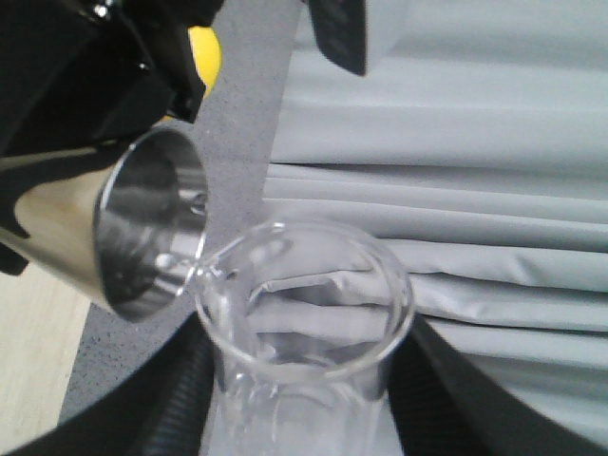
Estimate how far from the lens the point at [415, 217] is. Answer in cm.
59.5 centimeters.
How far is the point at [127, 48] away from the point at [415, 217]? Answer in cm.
50.3 centimeters.
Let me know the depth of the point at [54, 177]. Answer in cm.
9.5 centimeters.
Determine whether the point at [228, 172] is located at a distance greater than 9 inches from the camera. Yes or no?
Yes.
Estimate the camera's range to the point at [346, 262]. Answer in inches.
5.1 inches.
